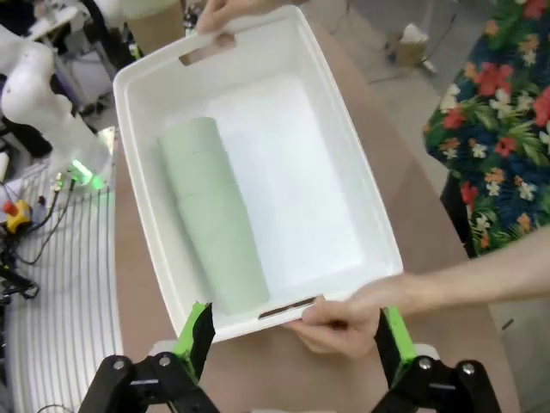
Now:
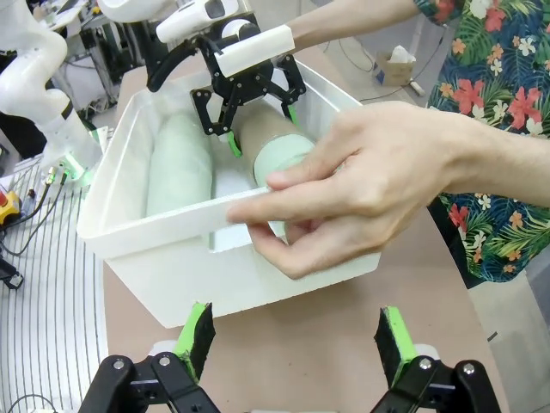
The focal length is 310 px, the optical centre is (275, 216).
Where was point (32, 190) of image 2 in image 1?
[42, 197]
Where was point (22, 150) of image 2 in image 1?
[32, 150]
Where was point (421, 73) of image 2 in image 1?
[435, 51]
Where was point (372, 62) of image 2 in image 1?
[383, 41]
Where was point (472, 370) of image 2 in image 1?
on the gripper
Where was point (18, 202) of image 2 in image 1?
[28, 210]
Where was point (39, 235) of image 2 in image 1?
[52, 242]
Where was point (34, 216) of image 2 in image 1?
[46, 223]
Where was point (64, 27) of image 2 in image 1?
[67, 24]
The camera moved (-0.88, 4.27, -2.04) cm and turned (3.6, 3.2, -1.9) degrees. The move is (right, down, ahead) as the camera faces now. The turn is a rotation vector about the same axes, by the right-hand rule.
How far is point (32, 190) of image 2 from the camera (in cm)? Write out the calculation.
Match in image 1: (42, 197)
Lens distortion: too large to triangulate
Depth ~ 75.1 cm
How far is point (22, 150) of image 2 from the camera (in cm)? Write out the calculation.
Match in image 1: (32, 150)
Lens distortion: too large to triangulate
Depth ~ 174.5 cm
